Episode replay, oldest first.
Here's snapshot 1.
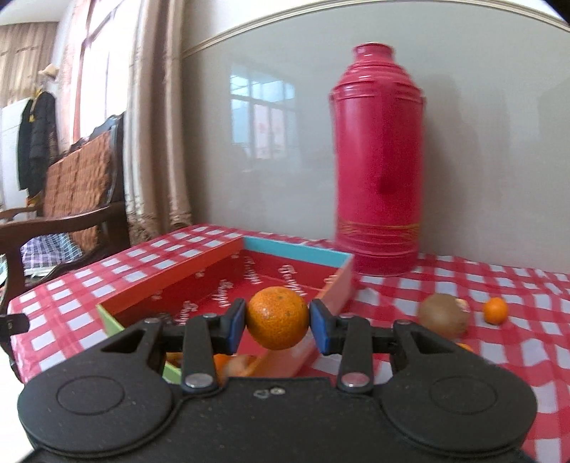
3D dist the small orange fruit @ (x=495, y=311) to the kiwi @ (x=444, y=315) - 0.090 m
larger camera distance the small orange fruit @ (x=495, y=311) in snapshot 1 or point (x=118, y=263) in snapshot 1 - point (x=118, y=263) in snapshot 1
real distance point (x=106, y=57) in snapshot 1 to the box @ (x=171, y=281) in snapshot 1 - 1.716 m
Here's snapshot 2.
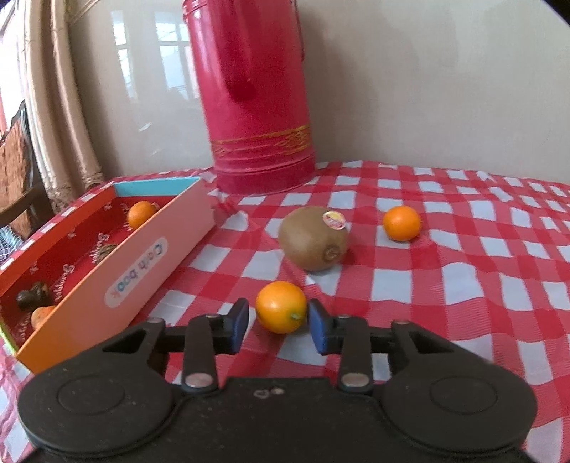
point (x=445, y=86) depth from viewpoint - 0.302 m
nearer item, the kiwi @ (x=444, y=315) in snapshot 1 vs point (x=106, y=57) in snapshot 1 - the kiwi @ (x=444, y=315) in snapshot 1
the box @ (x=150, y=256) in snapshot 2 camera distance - 0.206 m
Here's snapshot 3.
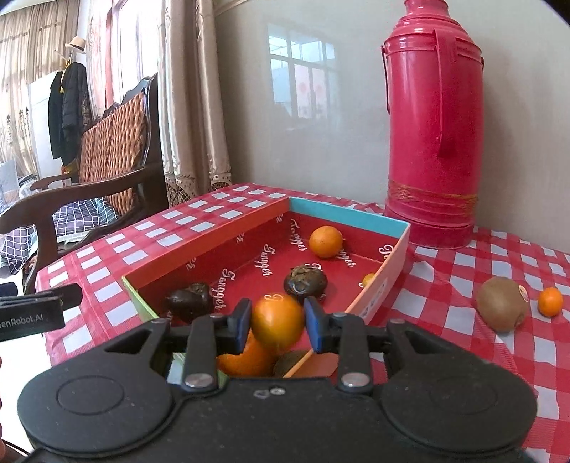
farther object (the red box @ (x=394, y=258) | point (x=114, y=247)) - point (x=114, y=247)
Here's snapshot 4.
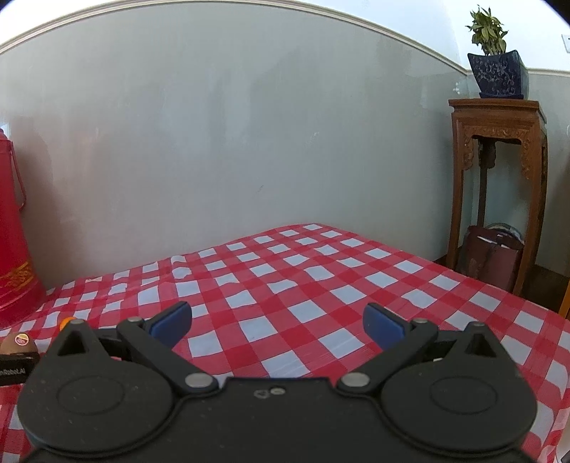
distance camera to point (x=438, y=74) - 0.730 m
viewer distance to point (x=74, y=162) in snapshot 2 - 0.568 m
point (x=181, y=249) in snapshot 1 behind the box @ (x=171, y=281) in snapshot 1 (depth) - 0.235 m
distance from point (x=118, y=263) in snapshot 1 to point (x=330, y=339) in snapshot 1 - 0.495 m
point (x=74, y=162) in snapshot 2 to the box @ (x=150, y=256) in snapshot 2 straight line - 0.645 m
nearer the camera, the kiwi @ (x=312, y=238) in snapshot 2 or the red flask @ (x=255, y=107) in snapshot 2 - the kiwi
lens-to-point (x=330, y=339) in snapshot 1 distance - 0.094 m
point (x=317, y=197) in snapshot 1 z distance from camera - 0.578 m
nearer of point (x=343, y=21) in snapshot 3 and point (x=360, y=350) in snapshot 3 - point (x=360, y=350) in snapshot 3
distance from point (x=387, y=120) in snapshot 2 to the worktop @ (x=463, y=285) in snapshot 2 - 0.315 m
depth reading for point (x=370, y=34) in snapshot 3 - 0.378 m
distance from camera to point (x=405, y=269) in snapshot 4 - 0.340 m
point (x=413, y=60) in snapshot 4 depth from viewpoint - 0.660 m
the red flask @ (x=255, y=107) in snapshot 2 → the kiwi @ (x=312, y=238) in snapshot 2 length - 0.193 m
